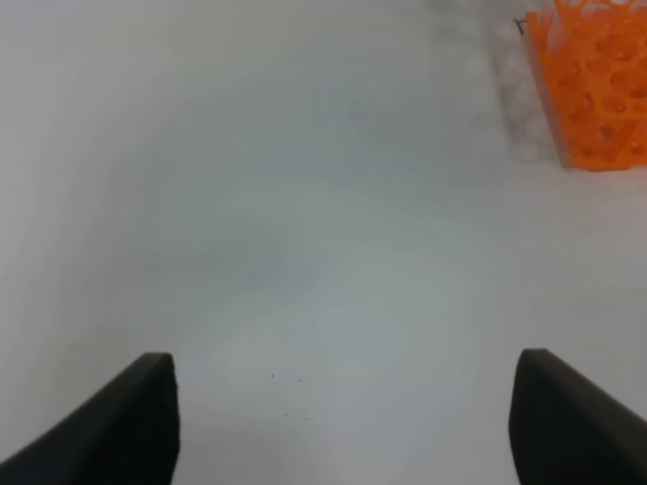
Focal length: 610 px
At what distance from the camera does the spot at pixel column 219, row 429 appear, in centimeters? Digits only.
35.2
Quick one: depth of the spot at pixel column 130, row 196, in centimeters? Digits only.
41.9
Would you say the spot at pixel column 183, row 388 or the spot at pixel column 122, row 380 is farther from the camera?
spot at pixel column 183, row 388
